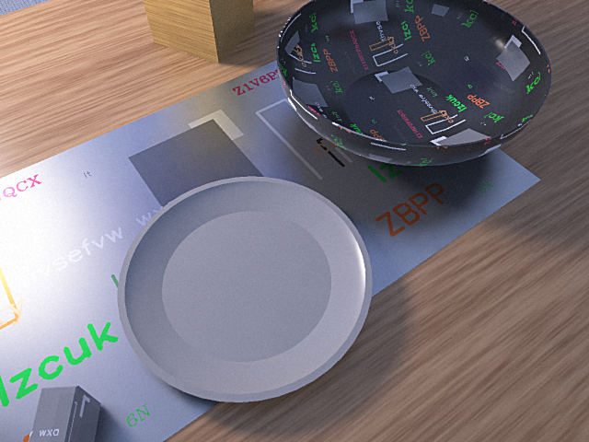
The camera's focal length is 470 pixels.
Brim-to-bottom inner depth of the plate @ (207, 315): 0.9 cm
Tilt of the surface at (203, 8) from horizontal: 90°
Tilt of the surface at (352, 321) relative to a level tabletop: 29°
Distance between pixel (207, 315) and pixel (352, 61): 26.7 cm
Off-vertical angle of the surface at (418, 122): 90°
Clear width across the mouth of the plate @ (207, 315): 14.9 cm
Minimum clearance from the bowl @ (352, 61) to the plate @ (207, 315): 3.6 cm
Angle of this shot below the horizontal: 54°
